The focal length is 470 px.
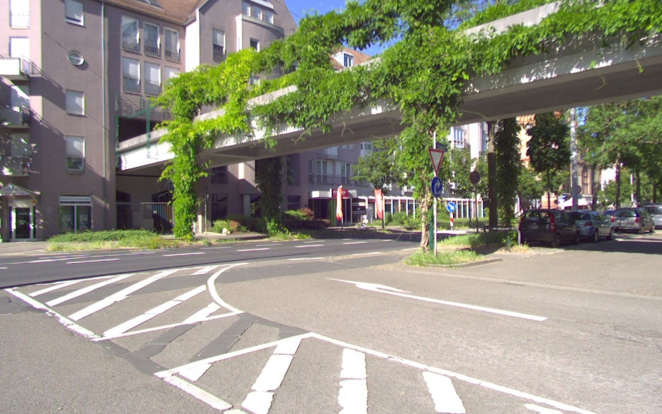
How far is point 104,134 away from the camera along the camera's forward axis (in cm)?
3034

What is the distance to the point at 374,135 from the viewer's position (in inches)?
802

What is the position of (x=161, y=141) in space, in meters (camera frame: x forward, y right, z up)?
(23.15, -8.49, 3.15)

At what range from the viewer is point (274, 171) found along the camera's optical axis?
26.8 m

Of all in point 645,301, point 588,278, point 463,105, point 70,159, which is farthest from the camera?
point 70,159

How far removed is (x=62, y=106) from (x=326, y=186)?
76.9 feet

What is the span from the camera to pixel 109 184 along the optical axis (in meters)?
30.5

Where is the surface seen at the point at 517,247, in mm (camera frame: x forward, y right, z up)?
(17325, 6883, -1474)

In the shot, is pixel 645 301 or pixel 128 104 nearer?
pixel 645 301

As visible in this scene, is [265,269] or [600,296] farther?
[265,269]

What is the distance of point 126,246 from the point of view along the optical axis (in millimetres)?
21764

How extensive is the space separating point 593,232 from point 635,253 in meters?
4.24

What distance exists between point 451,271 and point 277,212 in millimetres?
16756

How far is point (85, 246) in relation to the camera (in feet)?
65.2

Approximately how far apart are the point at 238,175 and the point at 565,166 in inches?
867

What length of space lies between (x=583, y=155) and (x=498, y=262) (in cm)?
2789

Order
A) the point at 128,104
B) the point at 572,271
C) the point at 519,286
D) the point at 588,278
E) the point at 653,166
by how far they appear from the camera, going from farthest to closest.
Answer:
1. the point at 653,166
2. the point at 128,104
3. the point at 572,271
4. the point at 588,278
5. the point at 519,286

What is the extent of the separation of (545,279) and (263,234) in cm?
2402

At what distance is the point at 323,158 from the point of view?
4459 cm

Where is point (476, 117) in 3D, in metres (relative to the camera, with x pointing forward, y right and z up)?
(17.03, 5.31, 3.15)

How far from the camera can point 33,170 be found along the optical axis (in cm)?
2764

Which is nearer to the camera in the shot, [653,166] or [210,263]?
[210,263]

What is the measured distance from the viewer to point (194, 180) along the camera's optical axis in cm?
2328
